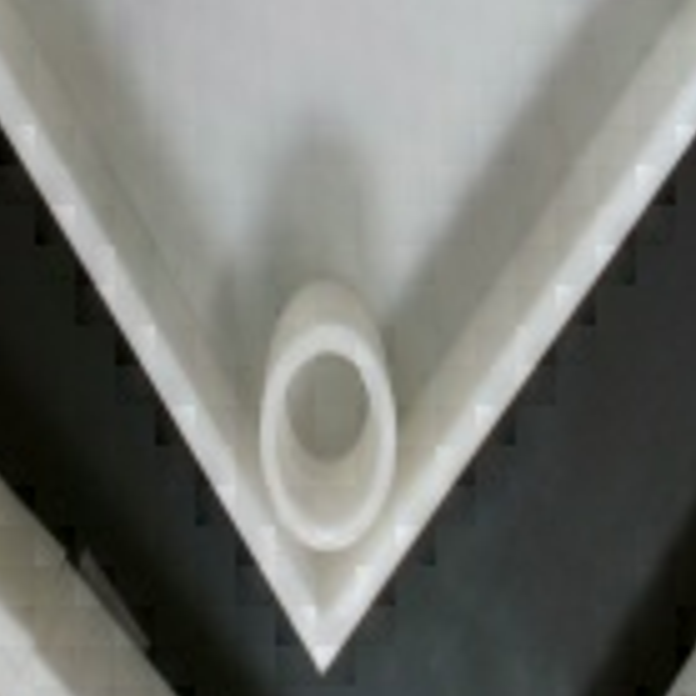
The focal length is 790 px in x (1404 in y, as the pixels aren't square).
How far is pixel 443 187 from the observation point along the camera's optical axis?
207 mm

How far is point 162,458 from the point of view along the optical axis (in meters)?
0.215

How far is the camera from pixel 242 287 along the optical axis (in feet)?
0.680

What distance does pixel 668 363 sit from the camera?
0.722 ft

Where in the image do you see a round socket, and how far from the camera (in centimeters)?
(327, 408), 21.4 centimeters

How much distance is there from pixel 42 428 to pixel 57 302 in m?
0.021

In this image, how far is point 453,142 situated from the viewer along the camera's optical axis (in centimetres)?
20.5

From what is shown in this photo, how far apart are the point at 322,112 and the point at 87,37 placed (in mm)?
60

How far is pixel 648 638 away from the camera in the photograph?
23.3 centimetres

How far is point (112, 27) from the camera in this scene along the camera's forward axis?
0.638 ft

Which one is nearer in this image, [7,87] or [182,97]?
[7,87]

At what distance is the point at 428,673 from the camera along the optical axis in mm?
230

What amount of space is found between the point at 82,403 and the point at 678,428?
162 mm

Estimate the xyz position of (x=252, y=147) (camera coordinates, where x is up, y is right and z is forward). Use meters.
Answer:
(0.029, -0.024, 0.202)

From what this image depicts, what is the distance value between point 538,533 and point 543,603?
0.49 inches

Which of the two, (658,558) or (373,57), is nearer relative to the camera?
(373,57)

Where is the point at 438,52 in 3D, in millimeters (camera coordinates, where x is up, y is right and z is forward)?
(42, 22, 201)

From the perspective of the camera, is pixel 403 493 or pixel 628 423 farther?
pixel 628 423
